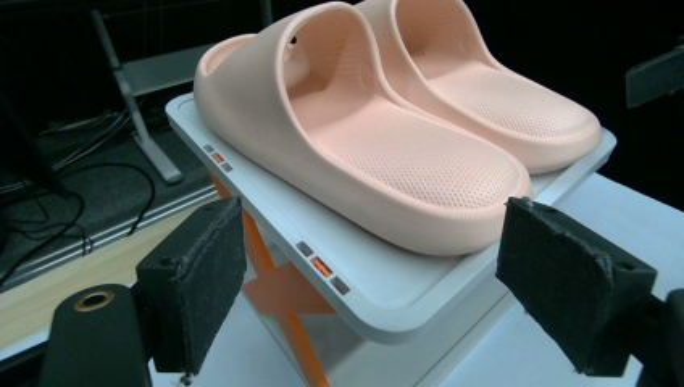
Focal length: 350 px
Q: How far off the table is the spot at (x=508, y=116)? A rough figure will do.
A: 20 centimeters.
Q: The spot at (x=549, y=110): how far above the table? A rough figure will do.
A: 20 centimeters.
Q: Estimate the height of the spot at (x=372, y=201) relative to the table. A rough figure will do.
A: 19 centimeters.
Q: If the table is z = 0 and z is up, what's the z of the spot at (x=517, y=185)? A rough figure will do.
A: 20 centimeters.
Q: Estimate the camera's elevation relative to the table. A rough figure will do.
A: 30 centimeters.
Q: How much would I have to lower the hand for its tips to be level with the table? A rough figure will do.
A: 22 centimeters.
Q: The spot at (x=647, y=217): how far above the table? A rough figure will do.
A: 0 centimeters.
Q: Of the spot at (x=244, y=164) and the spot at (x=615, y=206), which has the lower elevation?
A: The spot at (x=615, y=206).
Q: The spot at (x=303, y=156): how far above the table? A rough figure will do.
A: 19 centimeters.
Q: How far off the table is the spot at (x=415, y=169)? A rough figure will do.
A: 20 centimeters.
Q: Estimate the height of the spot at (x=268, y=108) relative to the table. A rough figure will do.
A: 20 centimeters.
